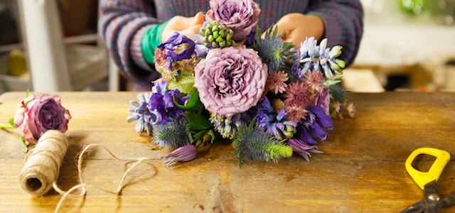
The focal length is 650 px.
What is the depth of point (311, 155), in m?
0.910
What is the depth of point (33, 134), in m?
0.932
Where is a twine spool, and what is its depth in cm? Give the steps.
Pixel: (43, 163)
Opposite edges: (29, 192), (59, 131)
Apparent span = √((59 − 29)² + (192 − 131)²) = 68 px
Physical span ≈ 8.7 cm
Distance from the camera = focal length × physical span ÷ apparent span = 650 × 8.7 ÷ 68 = 83.2 cm
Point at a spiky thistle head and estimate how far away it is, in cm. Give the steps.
Pixel: (258, 145)
Opposite edges: (234, 139), (291, 154)
Apparent span = √((291 − 234)² + (154 − 139)²) = 59 px
Physical span ≈ 8.1 cm
Distance from the camera = focal length × physical span ÷ apparent span = 650 × 8.1 ÷ 59 = 89.2 cm
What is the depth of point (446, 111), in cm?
106.9
